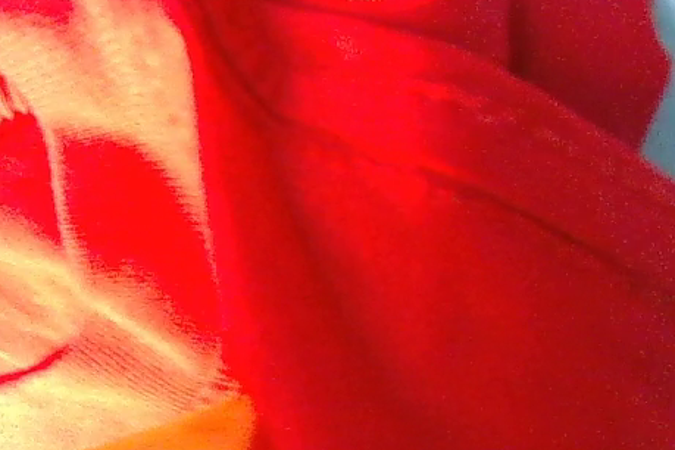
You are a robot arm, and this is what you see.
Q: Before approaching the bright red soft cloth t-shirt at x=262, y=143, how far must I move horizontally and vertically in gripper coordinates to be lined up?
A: 1.2 cm to the left, 4.5 cm up
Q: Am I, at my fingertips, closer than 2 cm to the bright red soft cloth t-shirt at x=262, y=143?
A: Nope
